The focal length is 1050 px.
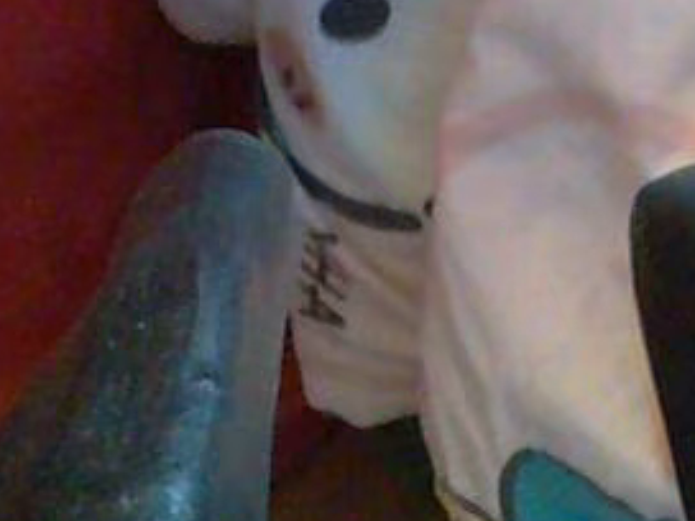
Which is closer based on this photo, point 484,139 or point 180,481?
point 180,481

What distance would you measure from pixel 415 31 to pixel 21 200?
0.142m

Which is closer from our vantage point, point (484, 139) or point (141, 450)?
point (141, 450)

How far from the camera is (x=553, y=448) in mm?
256

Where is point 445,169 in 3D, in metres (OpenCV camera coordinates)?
(0.025, -0.023, 0.264)

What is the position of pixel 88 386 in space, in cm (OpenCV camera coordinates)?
(-1.6, 0.8, 6.6)

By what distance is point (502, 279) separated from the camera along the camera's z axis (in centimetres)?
25.4

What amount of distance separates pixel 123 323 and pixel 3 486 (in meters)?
0.013

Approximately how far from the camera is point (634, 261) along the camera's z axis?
0.348 feet

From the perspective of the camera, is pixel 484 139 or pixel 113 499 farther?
pixel 484 139

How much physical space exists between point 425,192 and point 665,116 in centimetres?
10.0

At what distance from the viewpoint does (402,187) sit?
312mm

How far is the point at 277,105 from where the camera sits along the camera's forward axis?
1.093 feet

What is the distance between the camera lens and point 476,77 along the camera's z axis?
0.832 ft

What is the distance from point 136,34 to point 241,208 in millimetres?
276

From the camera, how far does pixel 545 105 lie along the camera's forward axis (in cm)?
24.0

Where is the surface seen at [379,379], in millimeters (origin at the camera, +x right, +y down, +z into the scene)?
(11, 42, 380)

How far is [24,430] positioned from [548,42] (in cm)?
19.4

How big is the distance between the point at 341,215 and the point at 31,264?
0.352 ft

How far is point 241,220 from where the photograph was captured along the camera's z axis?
8.5 cm

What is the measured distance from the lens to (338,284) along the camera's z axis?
35.6 centimetres
